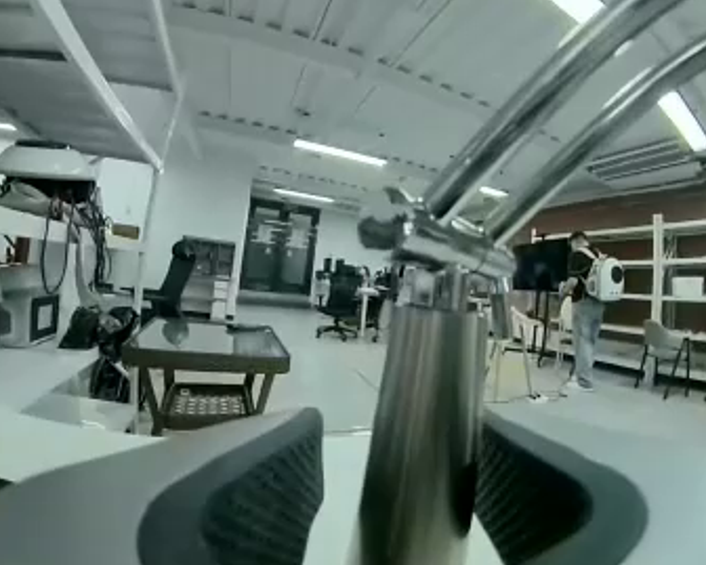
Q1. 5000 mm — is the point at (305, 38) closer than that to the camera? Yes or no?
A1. yes

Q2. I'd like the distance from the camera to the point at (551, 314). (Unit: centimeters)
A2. 398.1 cm

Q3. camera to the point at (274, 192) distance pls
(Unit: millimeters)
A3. 4576 mm

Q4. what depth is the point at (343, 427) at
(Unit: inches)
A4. 75.8 in

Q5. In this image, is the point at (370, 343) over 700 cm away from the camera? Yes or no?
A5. no

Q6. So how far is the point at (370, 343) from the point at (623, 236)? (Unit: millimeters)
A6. 3774 mm

